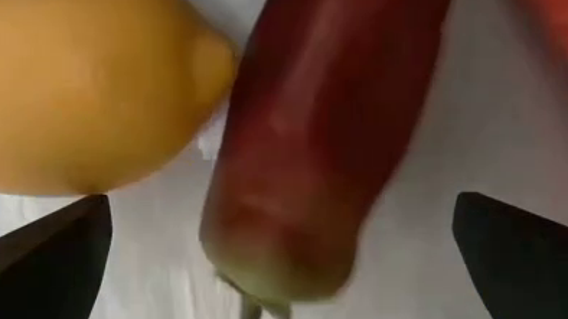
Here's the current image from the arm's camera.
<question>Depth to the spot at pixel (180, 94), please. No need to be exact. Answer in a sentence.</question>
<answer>The depth of the spot at pixel (180, 94) is 4 inches.</answer>
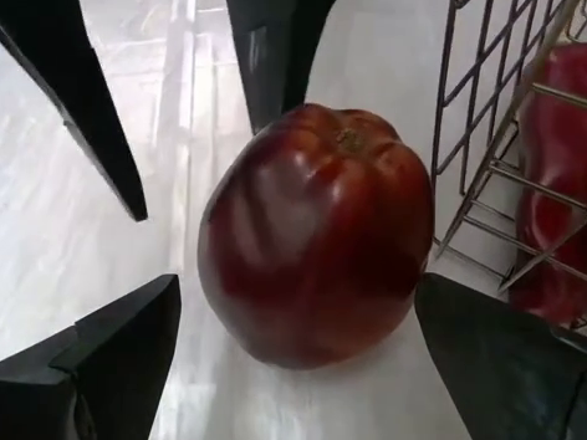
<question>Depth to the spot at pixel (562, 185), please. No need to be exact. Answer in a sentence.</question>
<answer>The depth of the spot at pixel (562, 185) is 6 inches.</answer>
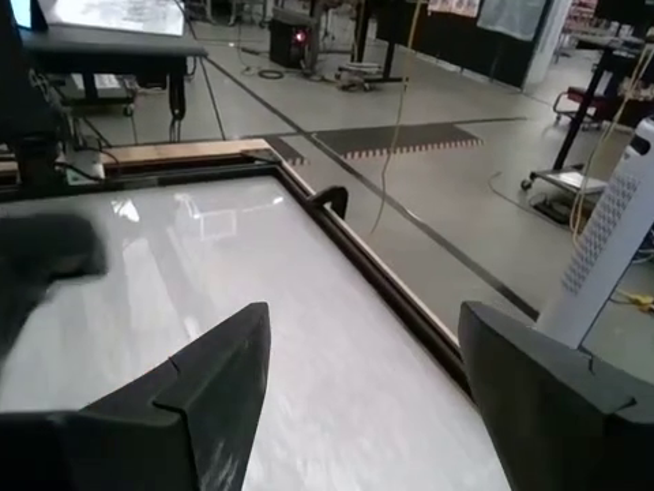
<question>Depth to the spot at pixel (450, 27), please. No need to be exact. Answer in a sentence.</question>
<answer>The depth of the spot at pixel (450, 27) is 232 inches.</answer>
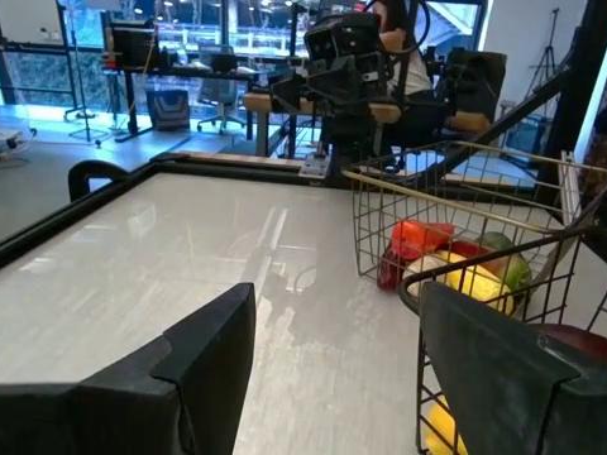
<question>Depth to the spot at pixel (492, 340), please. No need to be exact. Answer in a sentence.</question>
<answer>The depth of the spot at pixel (492, 340) is 3 inches.</answer>
